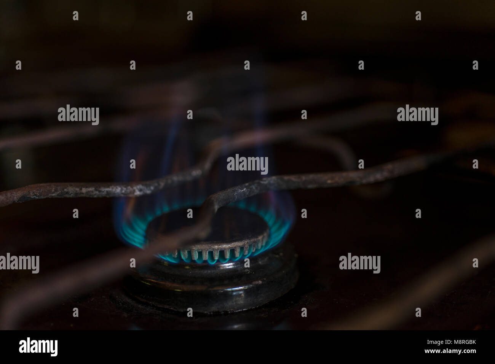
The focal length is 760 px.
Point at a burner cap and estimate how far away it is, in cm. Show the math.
Location: (221, 237)
Edges: (146, 233), (269, 235)
Size in the image = √((269 − 146)² + (235 − 233)²) = 123 px
Actual size ≈ 7.0 cm
Depth = focal length × actual size ÷ size in the image = 760 × 7.0 ÷ 123 = 43.3 cm
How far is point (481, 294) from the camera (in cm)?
42.9
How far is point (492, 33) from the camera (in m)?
0.602
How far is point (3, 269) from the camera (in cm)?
45.5
